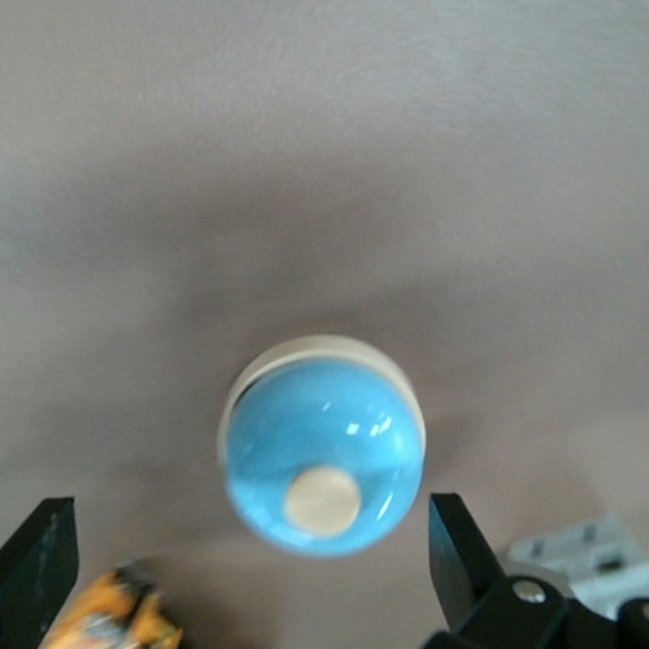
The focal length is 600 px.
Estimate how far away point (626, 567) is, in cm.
17.6
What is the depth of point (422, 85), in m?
0.168
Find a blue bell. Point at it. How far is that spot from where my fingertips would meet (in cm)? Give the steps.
Where the fingertips would meet: at (252, 505), depth: about 16.4 cm
Blue bell: at (324, 448), depth: about 15.6 cm
Forward = object depth - fingertip depth = 15.6 - 16.4 = -0.8 cm
Right of the fingertips: about 1.9 cm
Down from the fingertips: about -1.8 cm
Straight-line distance = sqrt(forward^2 + right^2 + down^2) = sqrt((-0.8)^2 + 1.9^2 + (-1.8)^2) = 2.7 cm
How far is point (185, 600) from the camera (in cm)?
21.8
